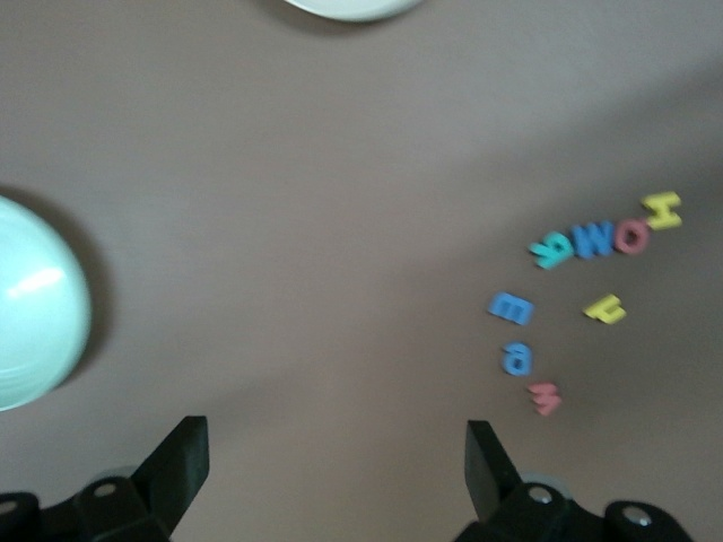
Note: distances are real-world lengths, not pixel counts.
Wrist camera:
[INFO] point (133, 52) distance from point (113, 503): 15.5 inches
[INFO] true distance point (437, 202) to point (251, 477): 13.1 inches
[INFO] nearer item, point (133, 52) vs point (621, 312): point (133, 52)
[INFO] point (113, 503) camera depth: 3.9 inches
